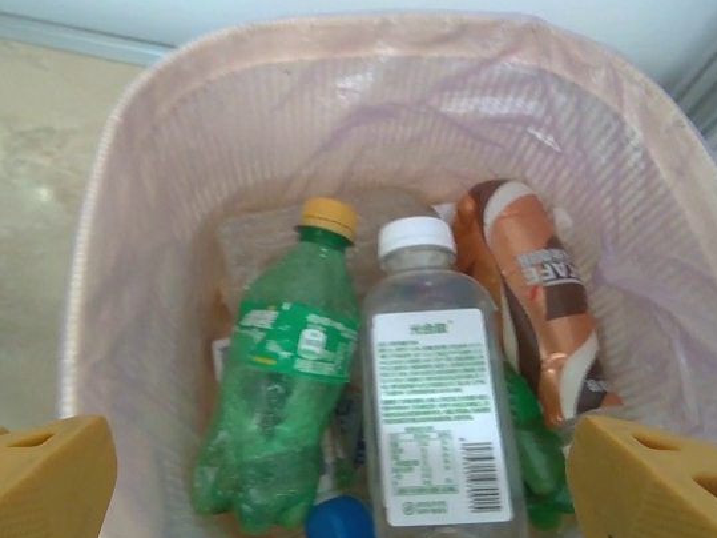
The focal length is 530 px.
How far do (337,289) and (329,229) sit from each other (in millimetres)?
32

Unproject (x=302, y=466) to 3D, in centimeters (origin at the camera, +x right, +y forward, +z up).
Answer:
(-2.6, 24.5, -9.2)

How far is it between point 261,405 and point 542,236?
171 mm

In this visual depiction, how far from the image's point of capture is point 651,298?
24.7cm

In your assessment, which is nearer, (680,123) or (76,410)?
(76,410)

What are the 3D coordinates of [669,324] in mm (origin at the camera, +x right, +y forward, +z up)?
(137, 236, -24)

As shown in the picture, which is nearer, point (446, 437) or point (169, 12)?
point (446, 437)

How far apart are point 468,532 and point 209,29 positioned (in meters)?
0.666

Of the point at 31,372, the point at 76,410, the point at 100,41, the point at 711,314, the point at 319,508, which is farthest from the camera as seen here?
the point at 100,41

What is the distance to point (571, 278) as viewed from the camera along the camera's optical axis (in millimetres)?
276

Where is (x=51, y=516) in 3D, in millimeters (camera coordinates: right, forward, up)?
(-45, 75, -36)

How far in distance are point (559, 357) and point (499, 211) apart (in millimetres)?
85

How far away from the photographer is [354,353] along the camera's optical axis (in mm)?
275

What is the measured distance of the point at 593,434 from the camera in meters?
0.088

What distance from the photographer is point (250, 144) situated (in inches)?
10.63

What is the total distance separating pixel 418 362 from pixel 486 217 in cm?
9.6

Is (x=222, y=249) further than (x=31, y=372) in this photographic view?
No

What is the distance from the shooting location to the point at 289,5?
0.620 meters

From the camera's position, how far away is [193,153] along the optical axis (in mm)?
247

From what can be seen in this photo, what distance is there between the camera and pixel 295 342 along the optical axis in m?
0.239

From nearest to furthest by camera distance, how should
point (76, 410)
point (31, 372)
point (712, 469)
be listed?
1. point (712, 469)
2. point (76, 410)
3. point (31, 372)

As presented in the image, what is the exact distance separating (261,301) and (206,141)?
0.269ft

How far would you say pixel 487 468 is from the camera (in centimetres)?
23.1
